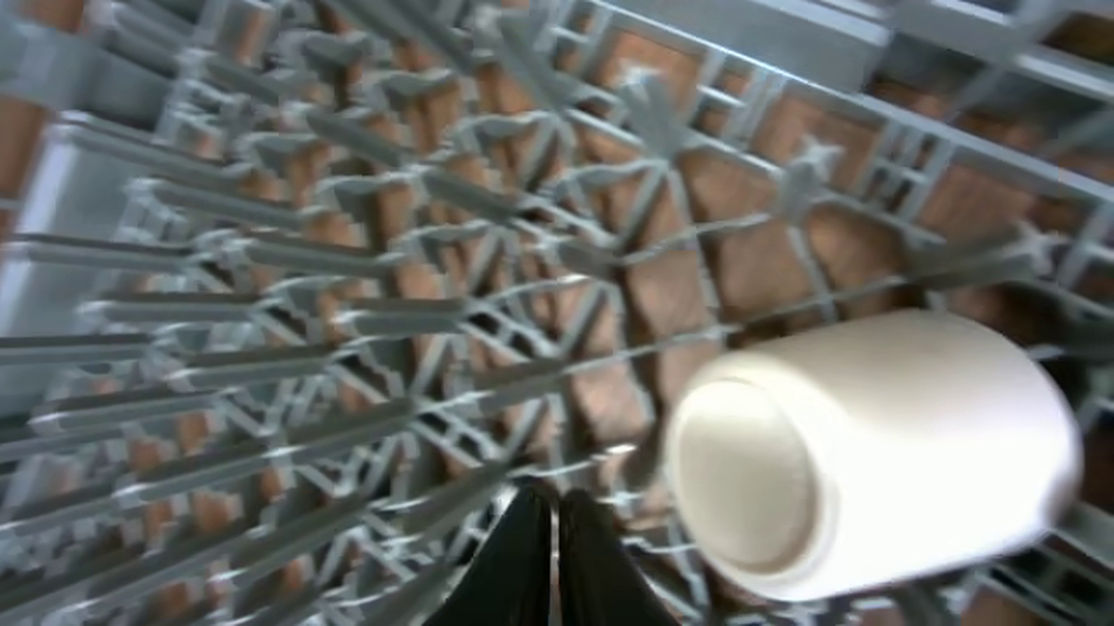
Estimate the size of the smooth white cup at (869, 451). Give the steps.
Real size: about 9.8 cm
Edges: (674, 496), (1068, 407)
Size in the image = sqrt((1068 - 674)^2 + (496 - 407)^2) = 404 px
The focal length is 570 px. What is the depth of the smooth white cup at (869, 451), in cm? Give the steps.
Distance from the camera = focal length * real size / size in the image = 570 * 9.8 / 404 = 13.8 cm
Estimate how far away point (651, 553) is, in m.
0.236
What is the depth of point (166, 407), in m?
0.279
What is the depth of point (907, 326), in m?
0.155
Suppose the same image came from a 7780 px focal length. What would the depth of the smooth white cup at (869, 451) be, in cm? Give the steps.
Distance from the camera = focal length * real size / size in the image = 7780 * 9.8 / 404 = 188.7 cm
